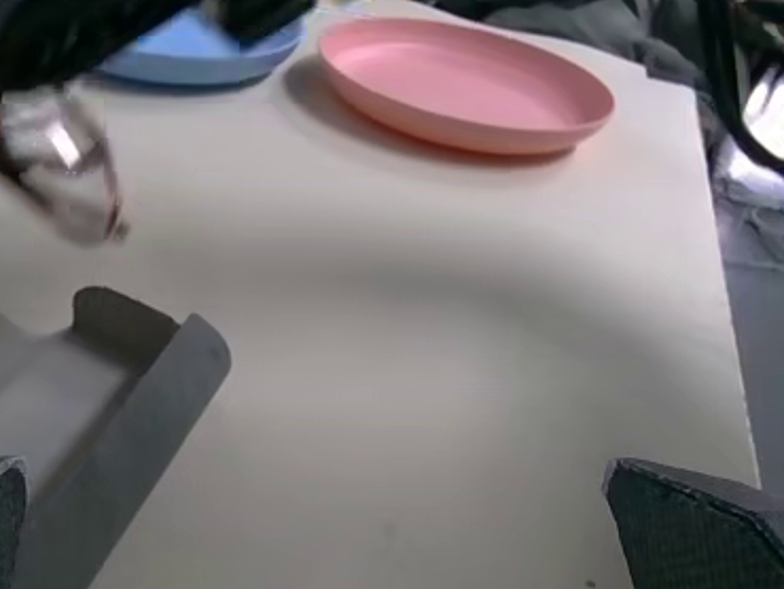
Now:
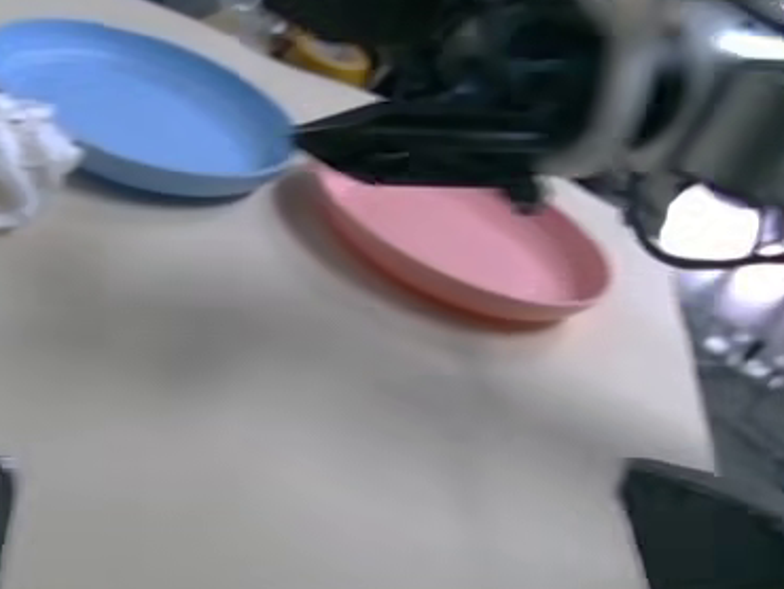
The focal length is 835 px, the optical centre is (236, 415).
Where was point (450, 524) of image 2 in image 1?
[438, 306]
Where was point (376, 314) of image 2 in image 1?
[381, 162]
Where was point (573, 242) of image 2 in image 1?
[589, 90]
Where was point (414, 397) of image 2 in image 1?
[413, 219]
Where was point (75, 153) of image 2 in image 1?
hidden
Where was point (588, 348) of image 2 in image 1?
[601, 177]
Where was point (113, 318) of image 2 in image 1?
[130, 177]
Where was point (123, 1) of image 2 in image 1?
out of view
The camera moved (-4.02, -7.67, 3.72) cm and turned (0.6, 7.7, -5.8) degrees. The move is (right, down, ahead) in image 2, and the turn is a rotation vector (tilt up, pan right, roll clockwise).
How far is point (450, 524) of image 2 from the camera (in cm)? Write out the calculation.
Match in image 1: (438, 306)
Lens distortion: small
Without the rotation = (438, 306) rotated by (-0.6, -7.7, 5.8) degrees = (331, 332)
Disparity in y = 332 - 524 = -192 px
Pixels from centre = 332 - 415 = -83 px
Depth = (focal length × move down - pixels from centre × move ahead) / disparity = (835 × (-7.67) - (-83) × 3.72) / (-192) = (-6404.45 - (-308.76)) / (-192) = -6095.69 / (-192) = 31.7 cm
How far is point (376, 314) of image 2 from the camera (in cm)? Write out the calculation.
Match in image 1: (381, 162)
Lens distortion: small
Without the rotation = (381, 162) rotated by (-0.6, -7.7, 5.8) degrees = (291, 185)
Disparity in y = 185 - 314 = -129 px
Pixels from centre = 185 - 415 = -230 px
Depth = (focal length × move down - pixels from centre × move ahead) / disparity = (835 × (-7.67) - (-230) × 3.72) / (-129) = (-6404.45 - (-855.6)) / (-129) = -5548.85 / (-129) = 43.0 cm
